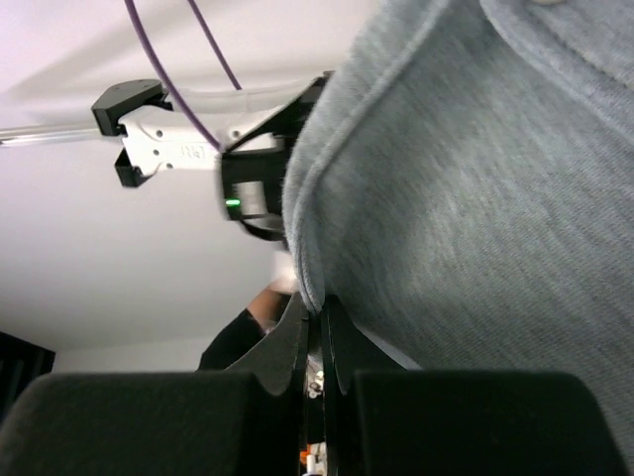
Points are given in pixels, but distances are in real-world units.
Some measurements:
Give me the direct distance from the spot at pixel (x=236, y=54) to the spot at pixel (x=522, y=337).
Answer:
Roughly 86.2 centimetres.
How far would I have to move to get from the spot at pixel (x=212, y=199) to the spot at pixel (x=124, y=84) in a straight line?
Answer:
Roughly 80.8 centimetres.
What's the depth to the spot at pixel (x=565, y=230)?
Answer:
Roughly 14.1 centimetres.
Which has the larger distance to the camera, the spot at pixel (x=301, y=297) or the spot at pixel (x=236, y=54)?
Answer:
The spot at pixel (x=236, y=54).
